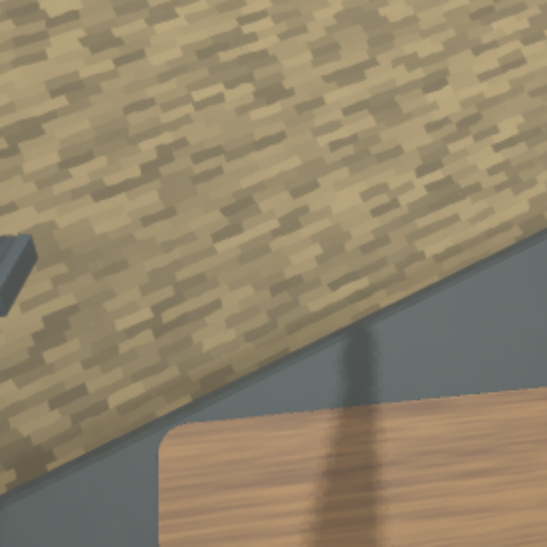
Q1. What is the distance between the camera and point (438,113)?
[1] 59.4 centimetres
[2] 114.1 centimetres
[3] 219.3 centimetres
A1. [2] 114.1 centimetres

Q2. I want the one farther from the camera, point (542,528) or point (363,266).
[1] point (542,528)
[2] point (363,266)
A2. [2] point (363,266)

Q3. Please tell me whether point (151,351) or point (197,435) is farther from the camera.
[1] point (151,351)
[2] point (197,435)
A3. [1] point (151,351)

